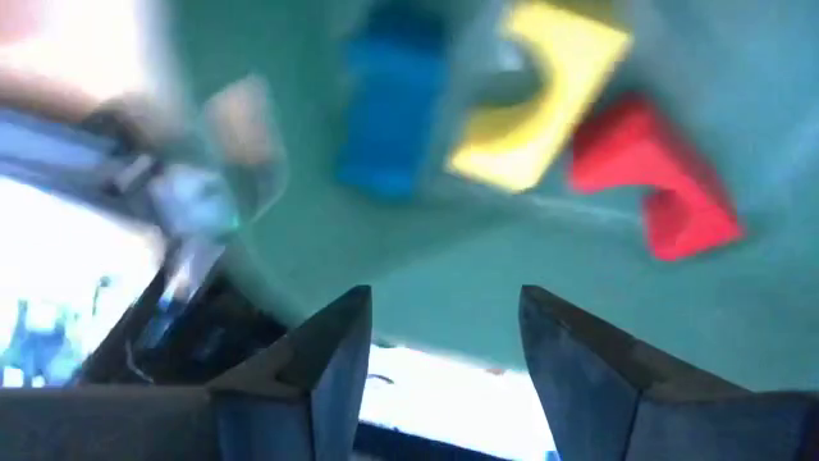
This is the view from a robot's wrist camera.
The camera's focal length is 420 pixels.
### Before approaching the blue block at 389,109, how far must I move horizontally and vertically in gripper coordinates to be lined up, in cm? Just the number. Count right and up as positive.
-1.8, +4.7

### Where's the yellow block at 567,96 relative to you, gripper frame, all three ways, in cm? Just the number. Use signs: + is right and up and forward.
+3.6, +5.2, +3.3

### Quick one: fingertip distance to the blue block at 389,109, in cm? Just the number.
7.5

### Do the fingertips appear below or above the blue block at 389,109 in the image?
below

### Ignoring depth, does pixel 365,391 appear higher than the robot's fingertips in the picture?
no

